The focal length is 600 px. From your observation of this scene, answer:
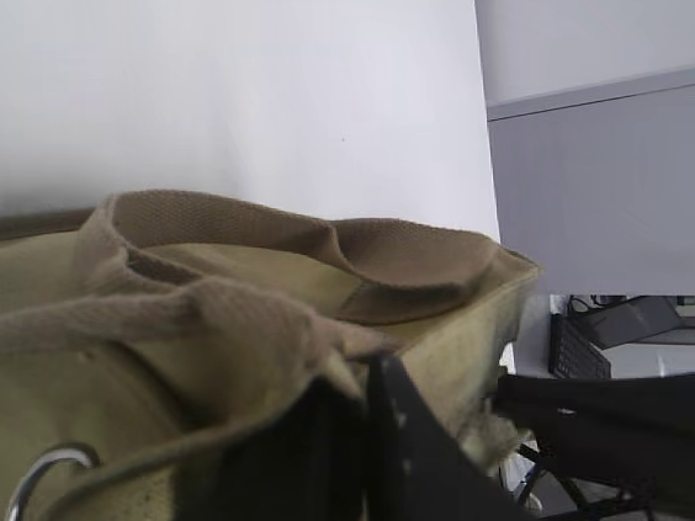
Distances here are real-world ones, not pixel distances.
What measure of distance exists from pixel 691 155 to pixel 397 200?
0.720m

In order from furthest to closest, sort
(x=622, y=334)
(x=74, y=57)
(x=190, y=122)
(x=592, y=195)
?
1. (x=622, y=334)
2. (x=592, y=195)
3. (x=190, y=122)
4. (x=74, y=57)

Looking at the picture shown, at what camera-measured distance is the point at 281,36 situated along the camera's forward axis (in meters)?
0.405

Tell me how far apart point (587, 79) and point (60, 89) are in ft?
1.855

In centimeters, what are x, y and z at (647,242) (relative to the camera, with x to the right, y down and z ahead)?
(52.7, -3.3, 108.1)

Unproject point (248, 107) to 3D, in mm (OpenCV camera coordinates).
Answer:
(-63, -97, 381)

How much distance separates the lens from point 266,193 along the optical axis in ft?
1.291

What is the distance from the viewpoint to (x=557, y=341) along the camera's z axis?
1275 millimetres

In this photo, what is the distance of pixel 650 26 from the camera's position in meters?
0.622

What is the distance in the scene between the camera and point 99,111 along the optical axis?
0.300m

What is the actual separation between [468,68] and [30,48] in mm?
468

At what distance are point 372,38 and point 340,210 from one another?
151 mm

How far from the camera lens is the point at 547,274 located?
1195 millimetres

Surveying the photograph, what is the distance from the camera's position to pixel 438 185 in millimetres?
579

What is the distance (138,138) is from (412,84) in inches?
11.69

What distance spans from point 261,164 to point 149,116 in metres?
0.085

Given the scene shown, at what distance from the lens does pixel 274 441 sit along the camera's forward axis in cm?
8.6

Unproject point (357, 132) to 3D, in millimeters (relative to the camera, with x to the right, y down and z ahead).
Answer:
(8, -101, 475)

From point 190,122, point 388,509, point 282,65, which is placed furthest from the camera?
point 282,65

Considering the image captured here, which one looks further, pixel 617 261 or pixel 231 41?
pixel 617 261

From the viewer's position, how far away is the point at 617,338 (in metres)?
1.417

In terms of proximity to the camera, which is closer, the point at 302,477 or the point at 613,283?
the point at 302,477

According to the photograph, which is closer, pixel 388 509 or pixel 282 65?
pixel 388 509
